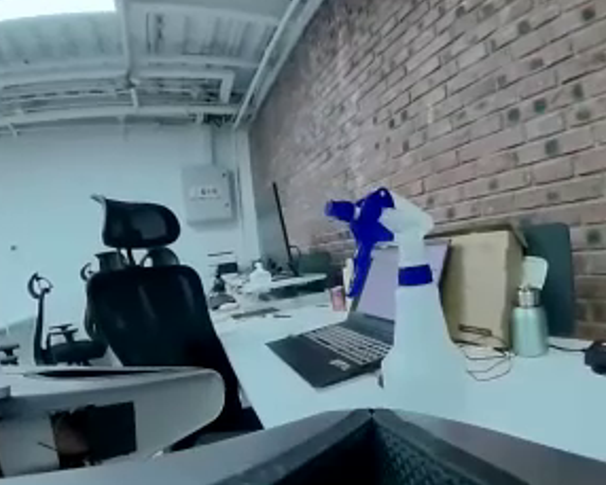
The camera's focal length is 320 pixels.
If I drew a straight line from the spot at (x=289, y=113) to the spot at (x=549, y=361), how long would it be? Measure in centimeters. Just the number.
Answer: 209.0
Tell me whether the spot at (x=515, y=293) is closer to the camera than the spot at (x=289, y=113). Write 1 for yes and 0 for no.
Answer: 1
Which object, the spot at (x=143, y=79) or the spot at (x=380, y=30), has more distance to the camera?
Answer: spot at (x=143, y=79)
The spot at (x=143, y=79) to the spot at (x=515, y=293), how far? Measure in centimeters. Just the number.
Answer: 305.4
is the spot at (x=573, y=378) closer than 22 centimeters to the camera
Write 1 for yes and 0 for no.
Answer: 0
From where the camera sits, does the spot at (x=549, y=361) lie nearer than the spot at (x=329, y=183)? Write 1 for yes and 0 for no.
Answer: 1
